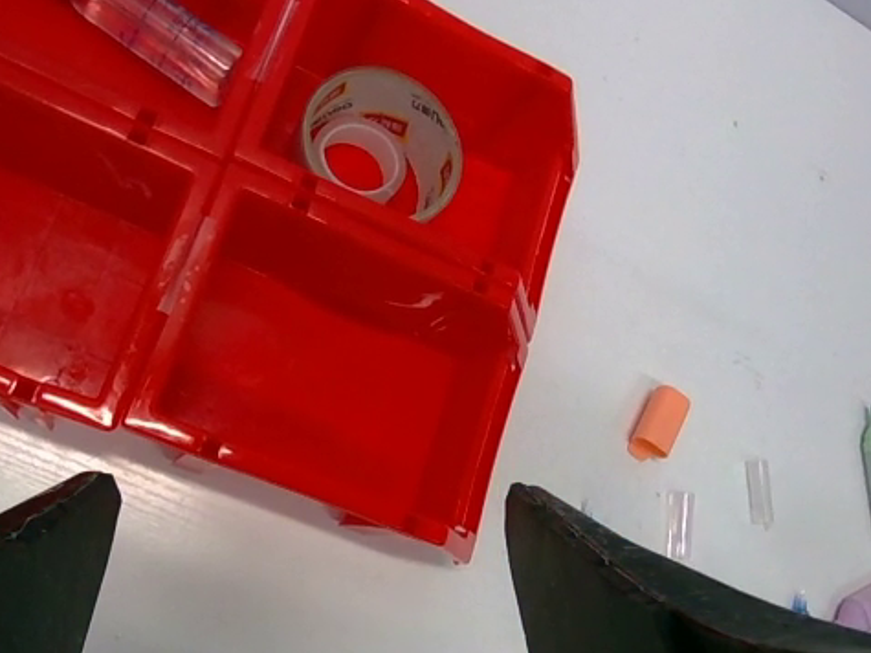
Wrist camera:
the tape roll at pixel (382, 138) left-right relation to gripper - Right
fingers to the tape roll at pixel (382, 138) forward along the gripper's axis - 28.0 centimetres
